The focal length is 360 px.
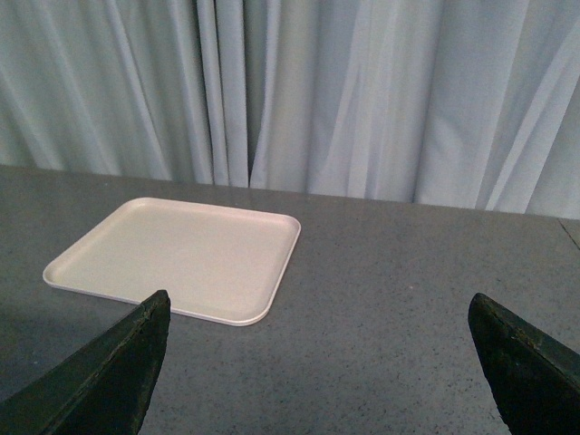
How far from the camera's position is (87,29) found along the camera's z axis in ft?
1.998

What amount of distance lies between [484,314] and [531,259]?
19.98 inches

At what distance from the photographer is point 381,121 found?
57.1 cm

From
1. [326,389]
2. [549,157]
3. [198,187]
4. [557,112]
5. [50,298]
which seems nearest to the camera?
[326,389]

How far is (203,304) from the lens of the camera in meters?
0.434

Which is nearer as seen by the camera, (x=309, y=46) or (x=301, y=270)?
(x=301, y=270)

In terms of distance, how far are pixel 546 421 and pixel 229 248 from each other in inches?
18.86

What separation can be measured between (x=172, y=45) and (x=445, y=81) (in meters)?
0.424

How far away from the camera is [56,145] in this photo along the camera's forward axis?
0.770 meters

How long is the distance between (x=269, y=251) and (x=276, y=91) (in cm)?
26.2

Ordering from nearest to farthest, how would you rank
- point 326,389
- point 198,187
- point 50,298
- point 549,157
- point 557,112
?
point 326,389 < point 50,298 < point 557,112 < point 549,157 < point 198,187

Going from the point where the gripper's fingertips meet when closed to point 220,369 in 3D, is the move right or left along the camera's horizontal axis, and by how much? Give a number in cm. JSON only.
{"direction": "left", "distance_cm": 7.8}

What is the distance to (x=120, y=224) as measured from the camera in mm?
588

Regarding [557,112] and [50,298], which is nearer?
[50,298]

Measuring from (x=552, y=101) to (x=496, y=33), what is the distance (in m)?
0.125

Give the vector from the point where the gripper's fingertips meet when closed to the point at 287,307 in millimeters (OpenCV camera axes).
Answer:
(-11, 80, 331)

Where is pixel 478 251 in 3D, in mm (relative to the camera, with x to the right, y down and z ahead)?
(275, 43, 523)

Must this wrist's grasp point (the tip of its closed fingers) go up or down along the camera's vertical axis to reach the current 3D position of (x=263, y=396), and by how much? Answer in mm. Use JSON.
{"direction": "down", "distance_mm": 141}

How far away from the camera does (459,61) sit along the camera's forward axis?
49.0cm

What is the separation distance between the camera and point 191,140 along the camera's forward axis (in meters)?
0.659

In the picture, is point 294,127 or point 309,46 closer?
point 309,46

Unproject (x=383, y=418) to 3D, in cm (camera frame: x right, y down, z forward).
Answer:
(8.3, 17.4, 31.7)

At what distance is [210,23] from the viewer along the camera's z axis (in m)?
0.528

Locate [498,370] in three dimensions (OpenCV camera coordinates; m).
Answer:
(0.050, 0.036, 0.086)

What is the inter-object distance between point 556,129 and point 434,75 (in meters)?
0.187

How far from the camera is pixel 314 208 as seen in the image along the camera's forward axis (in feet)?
2.080

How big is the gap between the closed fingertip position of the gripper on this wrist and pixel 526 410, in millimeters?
53
